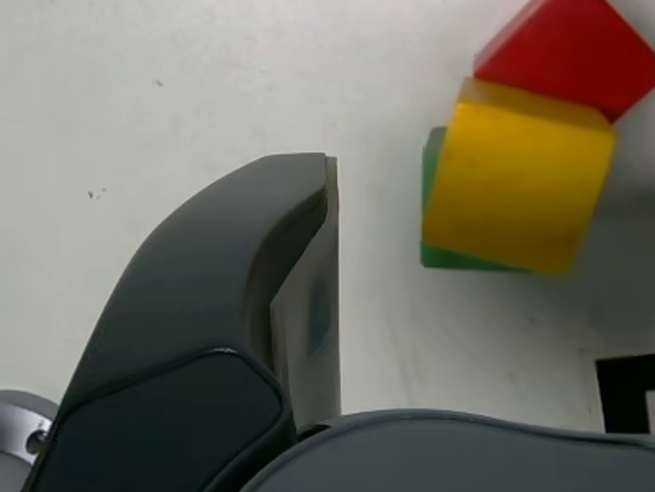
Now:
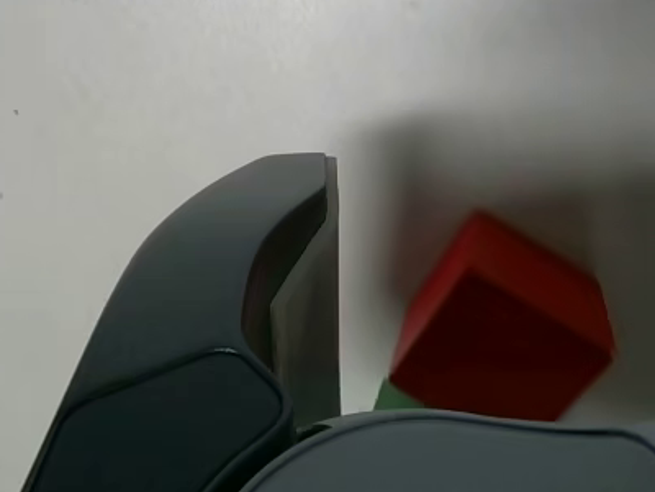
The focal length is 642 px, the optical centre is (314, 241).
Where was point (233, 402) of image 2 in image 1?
on the gripper
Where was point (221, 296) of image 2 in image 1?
on the gripper
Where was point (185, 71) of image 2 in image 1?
out of view
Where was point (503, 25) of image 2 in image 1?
out of view
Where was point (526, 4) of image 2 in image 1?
out of view
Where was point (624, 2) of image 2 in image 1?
out of view
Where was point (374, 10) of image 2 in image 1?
out of view
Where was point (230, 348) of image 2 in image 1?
on the gripper
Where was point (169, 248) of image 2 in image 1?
on the gripper
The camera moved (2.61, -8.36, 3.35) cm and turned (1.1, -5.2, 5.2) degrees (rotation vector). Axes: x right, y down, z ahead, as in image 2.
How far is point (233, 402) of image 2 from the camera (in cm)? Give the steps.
In image 1: it moves with the camera, so can't triangulate
Depth by eye ≈ 7.1 cm
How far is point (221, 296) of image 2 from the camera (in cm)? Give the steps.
In image 1: it moves with the camera, so can't triangulate
Depth by eye ≈ 8.4 cm
